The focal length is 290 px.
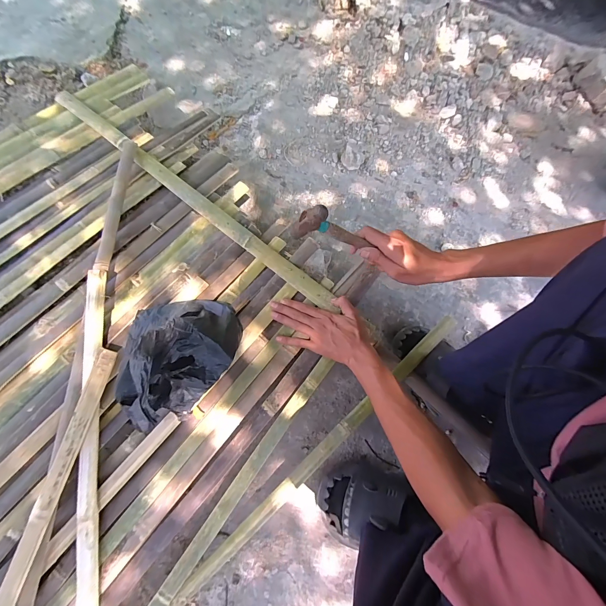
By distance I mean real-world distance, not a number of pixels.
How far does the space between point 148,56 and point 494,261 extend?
118.9 centimetres

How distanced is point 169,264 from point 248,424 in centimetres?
35.6

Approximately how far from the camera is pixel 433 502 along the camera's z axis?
30.9 centimetres

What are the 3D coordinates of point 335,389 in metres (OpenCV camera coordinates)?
(0.070, 0.185, 0.613)

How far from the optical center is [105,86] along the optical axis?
763 millimetres

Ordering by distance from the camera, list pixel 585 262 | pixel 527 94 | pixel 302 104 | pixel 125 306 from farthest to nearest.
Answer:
pixel 527 94 → pixel 302 104 → pixel 125 306 → pixel 585 262

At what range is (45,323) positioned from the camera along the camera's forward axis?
1.807 ft

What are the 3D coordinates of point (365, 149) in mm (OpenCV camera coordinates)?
(176, -433, 812)

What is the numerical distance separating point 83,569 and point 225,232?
0.613 metres

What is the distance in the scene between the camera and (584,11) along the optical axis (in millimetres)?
1083

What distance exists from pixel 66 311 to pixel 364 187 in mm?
754

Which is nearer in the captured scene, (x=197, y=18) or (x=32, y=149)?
(x=32, y=149)

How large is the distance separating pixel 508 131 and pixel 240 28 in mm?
980

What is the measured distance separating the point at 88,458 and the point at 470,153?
3.867 ft

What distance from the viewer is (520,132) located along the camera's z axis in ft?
2.986

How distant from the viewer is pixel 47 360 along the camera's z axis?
535 mm

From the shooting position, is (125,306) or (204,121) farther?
(204,121)

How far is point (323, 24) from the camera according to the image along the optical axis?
3.265 feet

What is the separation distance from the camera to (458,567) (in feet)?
0.778

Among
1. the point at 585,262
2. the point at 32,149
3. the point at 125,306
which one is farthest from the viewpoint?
the point at 32,149

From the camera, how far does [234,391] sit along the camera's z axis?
536mm

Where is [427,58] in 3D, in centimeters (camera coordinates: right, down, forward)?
(40.2, -78.7, 92.6)

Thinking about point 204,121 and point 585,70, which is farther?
point 585,70
